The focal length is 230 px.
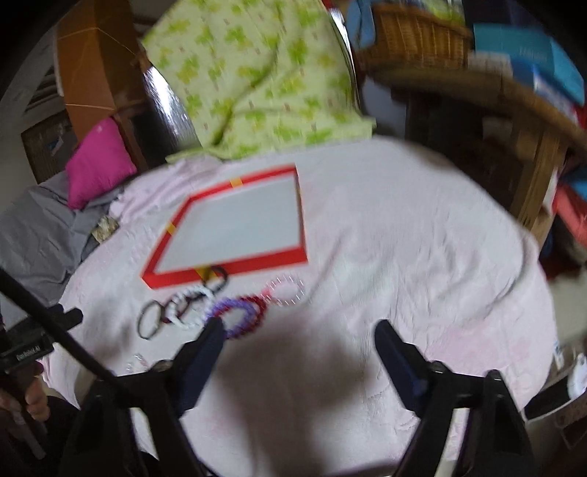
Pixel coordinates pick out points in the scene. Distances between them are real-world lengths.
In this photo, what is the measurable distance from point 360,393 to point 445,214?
28.1cm

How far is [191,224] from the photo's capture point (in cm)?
41.8

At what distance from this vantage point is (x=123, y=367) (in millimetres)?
217

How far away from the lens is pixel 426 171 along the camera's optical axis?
0.396 metres

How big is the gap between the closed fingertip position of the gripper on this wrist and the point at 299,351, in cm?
8.2

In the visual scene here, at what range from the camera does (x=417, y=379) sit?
63mm

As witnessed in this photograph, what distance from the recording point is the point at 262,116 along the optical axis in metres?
0.754

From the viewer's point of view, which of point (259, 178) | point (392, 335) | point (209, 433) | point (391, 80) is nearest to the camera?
point (392, 335)

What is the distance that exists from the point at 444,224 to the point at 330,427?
294 millimetres

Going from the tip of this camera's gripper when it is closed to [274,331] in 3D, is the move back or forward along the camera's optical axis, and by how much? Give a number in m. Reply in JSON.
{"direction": "forward", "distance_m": 0.087}

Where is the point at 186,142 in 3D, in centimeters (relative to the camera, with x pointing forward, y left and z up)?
(94.0, 56.9, 59.3)

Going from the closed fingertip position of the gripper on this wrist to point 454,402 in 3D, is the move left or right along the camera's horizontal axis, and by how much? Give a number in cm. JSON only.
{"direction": "right", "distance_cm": 4.9}

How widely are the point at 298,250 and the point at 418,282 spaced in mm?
139

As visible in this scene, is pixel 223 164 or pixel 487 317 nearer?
pixel 487 317

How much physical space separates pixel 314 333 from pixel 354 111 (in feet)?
2.920

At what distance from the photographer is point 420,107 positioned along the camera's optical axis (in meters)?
0.754

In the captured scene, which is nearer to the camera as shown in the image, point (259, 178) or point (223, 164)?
point (259, 178)

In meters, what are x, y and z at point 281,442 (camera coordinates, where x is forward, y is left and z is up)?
(0.142, 0.013, -0.154)

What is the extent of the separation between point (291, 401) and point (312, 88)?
966mm

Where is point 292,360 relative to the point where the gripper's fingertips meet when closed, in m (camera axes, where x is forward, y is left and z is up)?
(0.061, 0.006, -0.056)

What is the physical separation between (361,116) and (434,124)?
1.239 feet

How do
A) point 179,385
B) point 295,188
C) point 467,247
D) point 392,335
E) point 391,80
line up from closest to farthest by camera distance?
1. point 179,385
2. point 392,335
3. point 467,247
4. point 295,188
5. point 391,80

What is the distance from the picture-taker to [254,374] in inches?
7.36

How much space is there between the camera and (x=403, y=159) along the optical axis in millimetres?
455

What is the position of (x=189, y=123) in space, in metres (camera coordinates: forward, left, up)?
(0.869, 0.532, 0.664)

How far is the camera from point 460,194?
1.046ft
